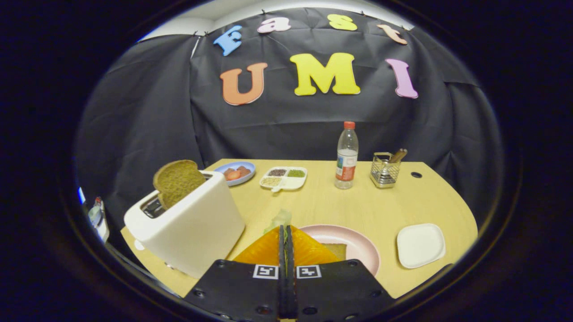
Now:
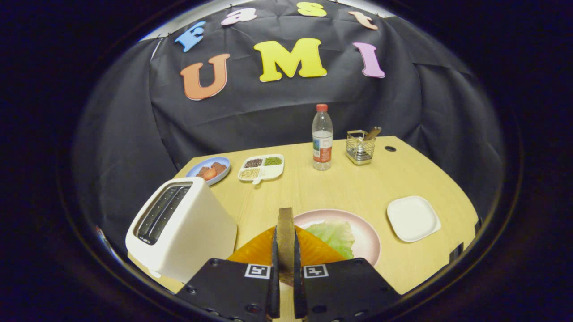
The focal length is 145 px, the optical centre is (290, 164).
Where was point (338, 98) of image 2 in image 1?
[370, 118]
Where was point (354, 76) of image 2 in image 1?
[387, 95]
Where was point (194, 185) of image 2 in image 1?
[213, 178]
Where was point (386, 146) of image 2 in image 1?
[412, 172]
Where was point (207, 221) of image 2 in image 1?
[214, 213]
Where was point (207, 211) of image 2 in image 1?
[218, 204]
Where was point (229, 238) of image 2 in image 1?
[233, 235]
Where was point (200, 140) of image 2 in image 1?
[232, 144]
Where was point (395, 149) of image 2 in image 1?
[421, 176]
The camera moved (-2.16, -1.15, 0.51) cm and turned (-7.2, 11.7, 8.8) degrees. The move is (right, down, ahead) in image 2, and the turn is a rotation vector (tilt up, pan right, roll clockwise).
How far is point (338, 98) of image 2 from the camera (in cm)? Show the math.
Same point in image 1: (370, 118)
Lens distortion: too large to triangulate
Depth ≈ 68.9 cm
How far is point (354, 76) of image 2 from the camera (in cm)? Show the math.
Same point in image 1: (387, 95)
Lens distortion: too large to triangulate
Depth ≈ 60.4 cm
